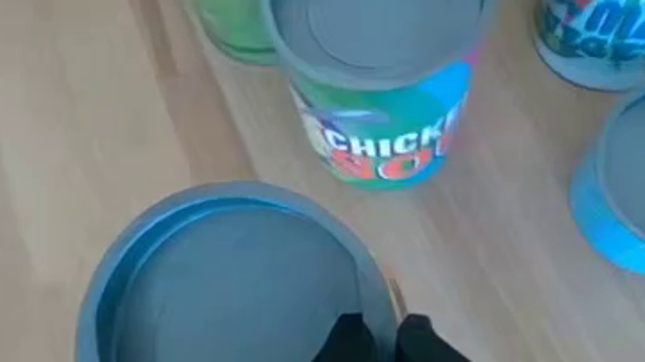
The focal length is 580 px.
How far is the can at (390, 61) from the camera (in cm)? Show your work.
Physical size ≈ 5.2 cm
Edge pixels: (281, 61), (474, 61)
Size in the image = 474 - 281 = 193 px
Depth = focal length * physical size / size in the image = 580 * 5.2 / 193 = 15.6 cm
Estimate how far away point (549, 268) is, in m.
0.214
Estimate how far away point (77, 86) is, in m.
0.313
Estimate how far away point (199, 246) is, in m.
0.119
